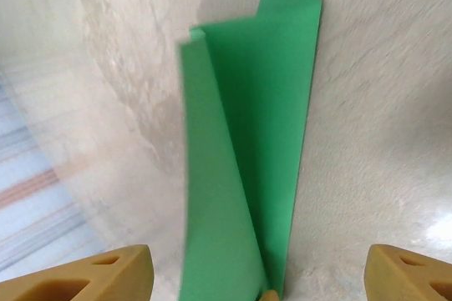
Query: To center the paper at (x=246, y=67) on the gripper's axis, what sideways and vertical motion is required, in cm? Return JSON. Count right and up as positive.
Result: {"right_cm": -0.6, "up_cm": 3.8}
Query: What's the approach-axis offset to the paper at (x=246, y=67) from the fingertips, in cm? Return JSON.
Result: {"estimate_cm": 6.9}
